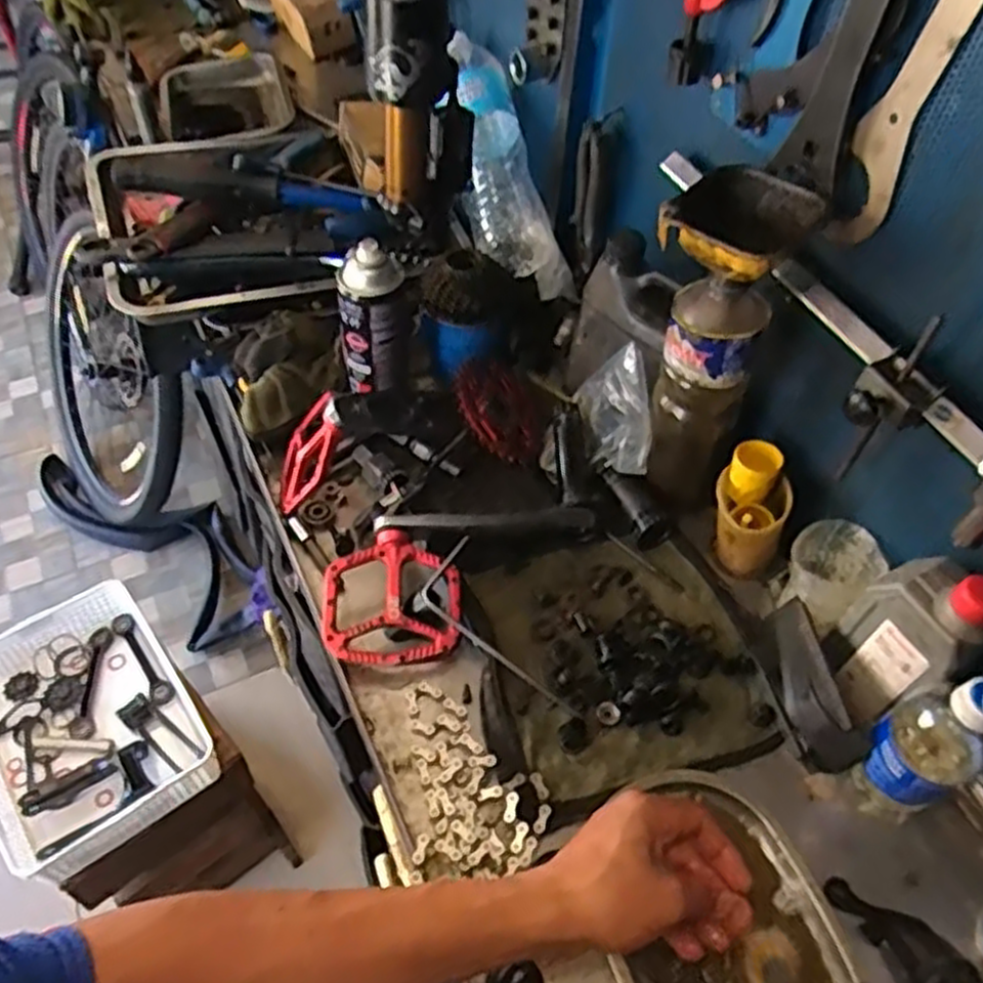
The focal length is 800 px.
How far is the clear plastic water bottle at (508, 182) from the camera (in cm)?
92.3
